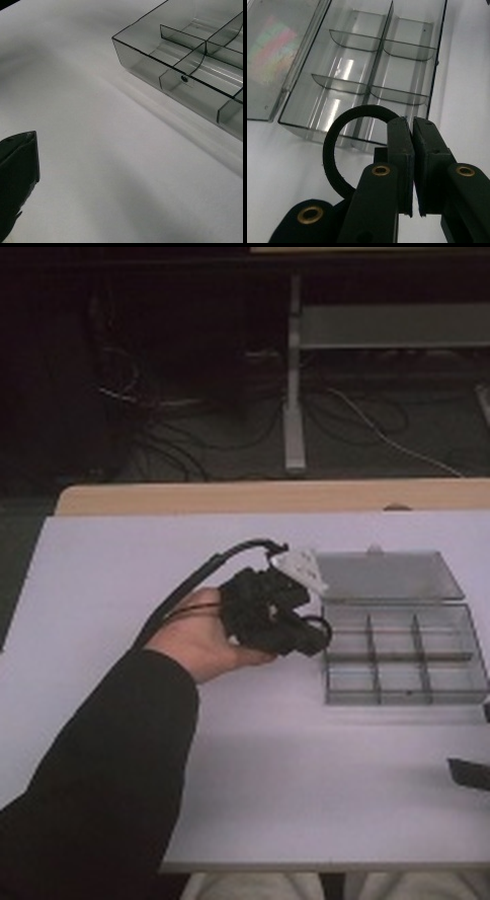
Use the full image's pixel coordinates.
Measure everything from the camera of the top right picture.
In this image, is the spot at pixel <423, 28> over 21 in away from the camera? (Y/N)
N
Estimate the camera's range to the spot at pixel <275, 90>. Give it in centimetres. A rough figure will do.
25 cm
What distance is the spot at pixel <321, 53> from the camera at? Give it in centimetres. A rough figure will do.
25 cm
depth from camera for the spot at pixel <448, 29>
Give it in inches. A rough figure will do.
10 in
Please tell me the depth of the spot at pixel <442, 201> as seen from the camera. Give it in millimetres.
74 mm
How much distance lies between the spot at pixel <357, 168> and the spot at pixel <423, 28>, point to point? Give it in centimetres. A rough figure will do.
19 cm
